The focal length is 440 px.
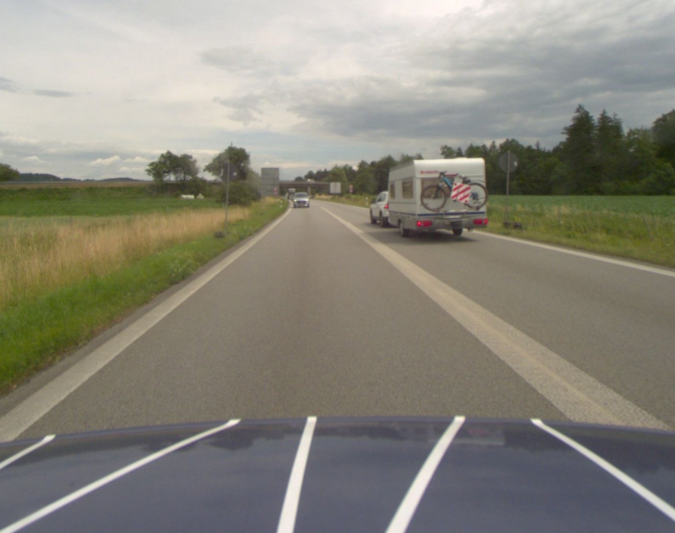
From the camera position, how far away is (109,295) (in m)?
6.83

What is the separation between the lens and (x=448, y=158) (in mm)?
10776

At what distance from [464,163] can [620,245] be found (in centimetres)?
774

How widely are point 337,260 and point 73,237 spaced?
1190 cm

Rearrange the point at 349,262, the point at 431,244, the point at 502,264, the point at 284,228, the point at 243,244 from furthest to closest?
the point at 284,228
the point at 243,244
the point at 431,244
the point at 349,262
the point at 502,264

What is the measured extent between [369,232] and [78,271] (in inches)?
460

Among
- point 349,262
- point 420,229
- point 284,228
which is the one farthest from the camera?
point 284,228

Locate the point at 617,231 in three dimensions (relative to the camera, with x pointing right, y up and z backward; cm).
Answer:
(1094, 144, -1778)

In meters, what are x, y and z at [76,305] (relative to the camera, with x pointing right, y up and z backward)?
(-3.88, -0.56, -6.43)

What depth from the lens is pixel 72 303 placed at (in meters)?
6.37

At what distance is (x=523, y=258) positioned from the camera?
10662mm

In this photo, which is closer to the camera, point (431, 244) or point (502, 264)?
point (502, 264)

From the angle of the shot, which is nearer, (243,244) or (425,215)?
(425,215)

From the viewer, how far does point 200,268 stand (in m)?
10.00

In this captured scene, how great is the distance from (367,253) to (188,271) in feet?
16.1

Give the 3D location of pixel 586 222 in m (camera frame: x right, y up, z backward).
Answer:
(13.11, 2.41, -23.69)

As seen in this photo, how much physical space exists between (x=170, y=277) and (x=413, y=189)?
296 inches

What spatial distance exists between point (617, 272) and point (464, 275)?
289 centimetres

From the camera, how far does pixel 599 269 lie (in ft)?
29.9

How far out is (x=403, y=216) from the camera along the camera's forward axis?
47.7 feet

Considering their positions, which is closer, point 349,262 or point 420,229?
point 349,262

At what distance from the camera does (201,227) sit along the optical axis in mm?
22038

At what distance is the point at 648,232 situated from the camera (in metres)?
17.1
